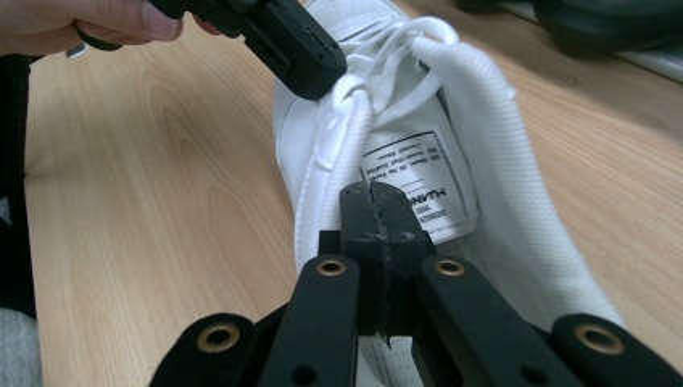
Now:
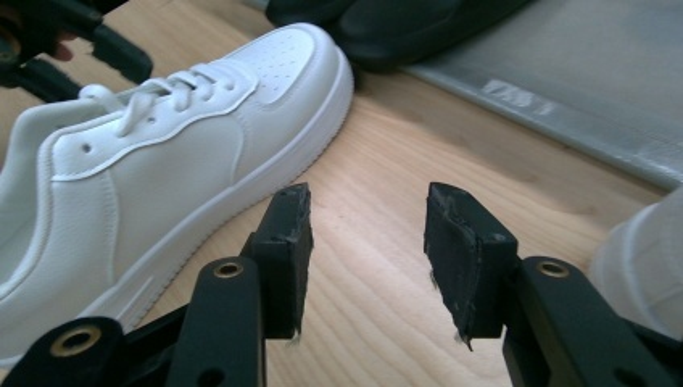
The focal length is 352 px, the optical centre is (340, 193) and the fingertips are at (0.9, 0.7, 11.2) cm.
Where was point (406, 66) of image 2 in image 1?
[635, 53]
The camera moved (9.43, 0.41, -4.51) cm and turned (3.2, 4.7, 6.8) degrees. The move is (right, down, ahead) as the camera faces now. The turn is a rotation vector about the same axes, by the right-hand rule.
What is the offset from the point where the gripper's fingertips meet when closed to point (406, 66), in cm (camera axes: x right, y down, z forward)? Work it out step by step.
Match in image 1: (635, 53)
Lens distortion: small
Without the rotation = (635, 53) rotated by (-3.2, -4.7, -6.8) degrees = (568, 53)
Parallax in x = 568 − 406 = 162 px
Pixels from centre = 568 − 340 = 228 px
Depth = (focal length × move right − pixels from centre × move ahead) / parallax = (352 × 9.43 − 228 × (-4.51)) / 162 = (3319.36 − (-1028.28)) / 162 = 4347.64 / 162 = 26.8 cm
Right of the camera = (x − centre x) × depth / focal length = (406 − 340) × 26.8 / 352 = 5.0 cm
Down from the camera = (y − centre y) × depth / focal length = (66 − 193) × 26.8 / 352 = -9.7 cm
From the fingertips = (right, down, depth) − fingertips = (5.0, -9.7, 26.8) − (0.9, 0.7, 11.2) = (4.1, -10.4, 15.6) cm
Between the fingers? no
